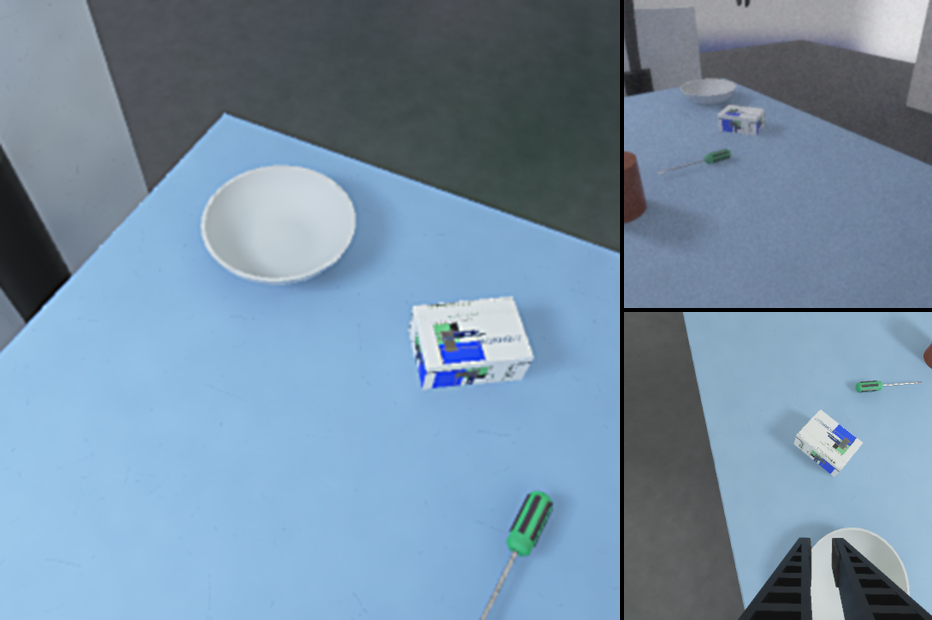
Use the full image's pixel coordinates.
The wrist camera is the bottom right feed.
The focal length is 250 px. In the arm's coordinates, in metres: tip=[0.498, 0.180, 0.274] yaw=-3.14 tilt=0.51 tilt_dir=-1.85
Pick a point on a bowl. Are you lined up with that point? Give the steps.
Bowl: at (823, 576)
Spot straight below the gripper: (784, 551)
Offset right in the image ≈ 0.052 m
Offset up in the image ≈ -0.030 m
Image right, in the arm's axes = (cos(yaw), sin(yaw)) = (cos(-3.14), sin(-3.14)) = (-1.000, -0.002)
Image up, in the arm's axes = (-sin(yaw), cos(yaw)) = (0.002, -1.000)
Move = offset right × image right + offset up × image up = 0.052 × (-1.000, -0.002) + (-0.030) × (0.002, -1.000) = (-0.052, 0.030) m
Goal = tip + move = (0.498, 0.180) + (-0.052, 0.030) = (0.446, 0.210) m
Distance to move = √((-0.052)² + 0.030²) = 0.060 m
Lined up (within 0.02 m)? 0.060 ≥ 0.02, so no
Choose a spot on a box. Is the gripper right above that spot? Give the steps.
Box: at (827, 443)
Spot straight below the gripper: (784, 551)
Offset right in the image ≈ 0.053 m
Offset up in the image ≈ 0.144 m
Image right, in the arm's axes = (cos(yaw), sin(yaw)) = (cos(-3.14), sin(-3.14)) = (-1.000, -0.002)
Image up, in the arm's axes = (-sin(yaw), cos(yaw)) = (0.002, -1.000)
Move = offset right × image right + offset up × image up = 0.053 × (-1.000, -0.002) + 0.144 × (0.002, -1.000) = (-0.053, -0.144) m
Goal = tip + move = (0.498, 0.180) + (-0.053, -0.144) = (0.445, 0.036) m
Distance to move = √((-0.053)² + (-0.144)²) = 0.153 m
Lined up (within 0.02 m)? 0.153 ≥ 0.02, so no
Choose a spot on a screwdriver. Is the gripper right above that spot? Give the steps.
Screwdriver: at (875, 385)
Spot straight below the gripper: (784, 551)
Offset right in the image ≈ 0.145 m
Offset up in the image ≈ 0.264 m
Image right, in the arm's axes = (cos(yaw), sin(yaw)) = (cos(-3.14), sin(-3.14)) = (-1.000, -0.002)
Image up, in the arm's axes = (-sin(yaw), cos(yaw)) = (0.002, -1.000)
Move = offset right × image right + offset up × image up = 0.145 × (-1.000, -0.002) + 0.264 × (0.002, -1.000) = (-0.144, -0.264) m
Goal = tip + move = (0.498, 0.180) + (-0.144, -0.264) = (0.354, -0.084) m
Distance to move = √((-0.144)² + (-0.264)²) = 0.301 m
Lined up (within 0.02 m)? 0.301 ≥ 0.02, so no
